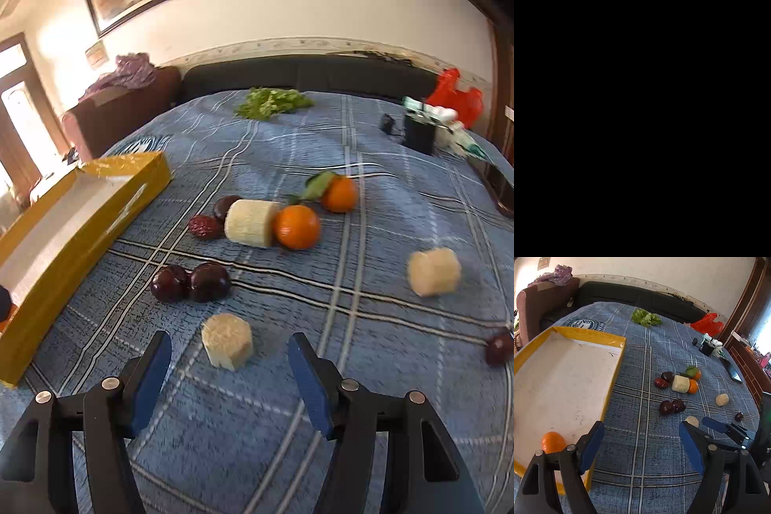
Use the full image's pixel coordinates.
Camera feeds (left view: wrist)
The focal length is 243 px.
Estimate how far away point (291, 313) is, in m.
0.149
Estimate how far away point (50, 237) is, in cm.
28.0
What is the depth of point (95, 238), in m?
0.209
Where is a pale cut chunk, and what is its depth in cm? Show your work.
Location: (227, 346)
Edges: (202, 342), (253, 342)
Size in pixels = 253 - 202 = 51 px
True size ≈ 2.8 cm
Distance = focal length · true size / size in pixels = 243 · 2.8 / 51 = 13.3 cm
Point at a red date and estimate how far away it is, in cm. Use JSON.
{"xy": [205, 226], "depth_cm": 19.8}
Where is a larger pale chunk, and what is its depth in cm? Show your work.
Location: (251, 223)
Edges: (225, 216), (272, 226)
Size in pixels = √((272 - 225)² + (226 - 216)²) = 48 px
True size ≈ 3.5 cm
Distance = focal length · true size / size in pixels = 243 · 3.5 / 48 = 17.7 cm
